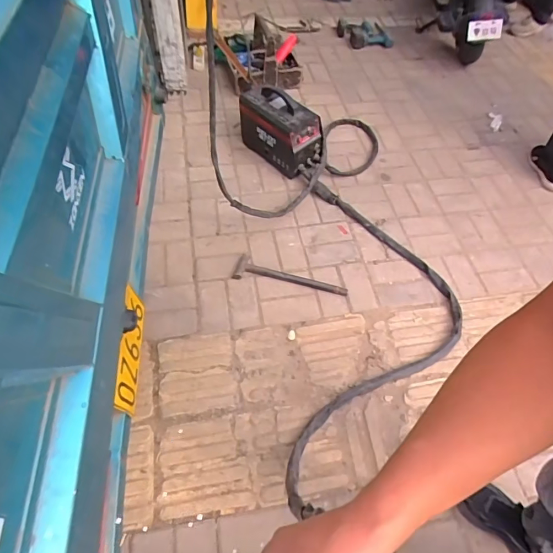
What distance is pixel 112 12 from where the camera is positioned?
791 mm

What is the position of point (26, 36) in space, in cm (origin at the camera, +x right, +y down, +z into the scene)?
(-22.7, -21.8, 38.0)

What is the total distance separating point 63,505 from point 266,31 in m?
2.120

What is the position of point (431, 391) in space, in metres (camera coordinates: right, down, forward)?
(0.460, 0.338, 1.258)

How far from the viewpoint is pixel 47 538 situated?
1.249ft

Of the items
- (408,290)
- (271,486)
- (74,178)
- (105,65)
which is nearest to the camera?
(74,178)

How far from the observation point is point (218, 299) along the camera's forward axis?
1.380 meters

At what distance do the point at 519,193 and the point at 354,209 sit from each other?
69.8 centimetres

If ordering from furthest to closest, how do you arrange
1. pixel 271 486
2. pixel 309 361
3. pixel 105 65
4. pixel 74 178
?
pixel 309 361
pixel 271 486
pixel 105 65
pixel 74 178

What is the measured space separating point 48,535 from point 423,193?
63.75 inches

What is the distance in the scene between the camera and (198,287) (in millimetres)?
1401

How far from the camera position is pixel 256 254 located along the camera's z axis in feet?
4.811

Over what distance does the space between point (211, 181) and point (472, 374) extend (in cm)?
136.3

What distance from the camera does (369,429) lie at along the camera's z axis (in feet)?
3.926

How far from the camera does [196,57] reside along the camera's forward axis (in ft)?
6.536

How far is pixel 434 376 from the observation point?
1274mm

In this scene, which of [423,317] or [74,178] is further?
[423,317]

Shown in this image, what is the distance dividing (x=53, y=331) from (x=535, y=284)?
1.562 meters

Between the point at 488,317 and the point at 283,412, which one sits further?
the point at 488,317

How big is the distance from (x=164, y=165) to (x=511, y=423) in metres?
1.584

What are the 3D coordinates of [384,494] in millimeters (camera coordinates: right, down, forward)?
(81, 163, 321)

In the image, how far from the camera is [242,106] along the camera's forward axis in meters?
1.599

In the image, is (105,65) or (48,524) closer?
(48,524)
